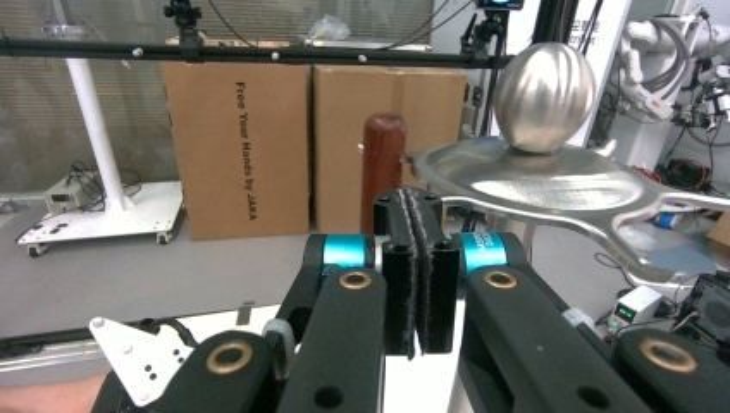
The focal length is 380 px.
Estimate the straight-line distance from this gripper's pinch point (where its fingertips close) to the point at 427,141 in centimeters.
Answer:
193.2

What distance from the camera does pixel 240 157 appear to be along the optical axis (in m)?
1.85

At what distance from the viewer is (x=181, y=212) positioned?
2.25m

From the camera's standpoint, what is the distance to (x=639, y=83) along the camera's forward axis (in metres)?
2.36

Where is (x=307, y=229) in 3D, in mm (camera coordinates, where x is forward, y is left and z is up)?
(2114, 327, -139)

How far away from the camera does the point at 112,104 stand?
2277 millimetres

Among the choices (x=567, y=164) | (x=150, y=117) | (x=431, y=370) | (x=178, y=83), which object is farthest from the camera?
(x=150, y=117)

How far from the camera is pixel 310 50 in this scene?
3.561 ft

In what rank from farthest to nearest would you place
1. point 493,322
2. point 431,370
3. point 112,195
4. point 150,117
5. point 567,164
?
point 150,117, point 112,195, point 431,370, point 567,164, point 493,322

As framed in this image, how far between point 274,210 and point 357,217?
44.7 centimetres

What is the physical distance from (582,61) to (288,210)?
198.3 cm

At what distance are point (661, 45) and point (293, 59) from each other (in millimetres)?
2506

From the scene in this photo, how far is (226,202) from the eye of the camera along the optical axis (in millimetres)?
1935

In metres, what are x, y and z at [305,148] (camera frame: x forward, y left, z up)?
(1.918, 0.306, 0.288)

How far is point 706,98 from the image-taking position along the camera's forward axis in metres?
2.41

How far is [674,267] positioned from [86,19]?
11.129 ft

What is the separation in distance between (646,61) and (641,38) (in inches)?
7.61

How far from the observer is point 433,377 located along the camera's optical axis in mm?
513

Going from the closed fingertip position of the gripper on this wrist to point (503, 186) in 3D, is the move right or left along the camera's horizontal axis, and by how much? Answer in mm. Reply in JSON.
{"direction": "right", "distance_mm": 31}

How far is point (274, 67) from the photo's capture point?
1.71 metres

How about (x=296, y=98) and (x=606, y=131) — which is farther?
(x=606, y=131)

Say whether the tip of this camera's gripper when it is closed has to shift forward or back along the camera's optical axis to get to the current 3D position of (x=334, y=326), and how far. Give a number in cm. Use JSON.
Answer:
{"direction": "back", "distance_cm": 5.4}

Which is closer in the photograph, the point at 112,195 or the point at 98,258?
the point at 98,258

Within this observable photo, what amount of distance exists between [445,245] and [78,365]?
1609 mm

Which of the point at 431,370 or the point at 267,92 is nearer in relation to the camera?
the point at 431,370

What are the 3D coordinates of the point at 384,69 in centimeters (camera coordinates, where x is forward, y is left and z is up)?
(176.9, -9.1, 64.1)

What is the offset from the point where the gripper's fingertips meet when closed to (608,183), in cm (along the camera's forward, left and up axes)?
(0.8, -7.0, 1.4)
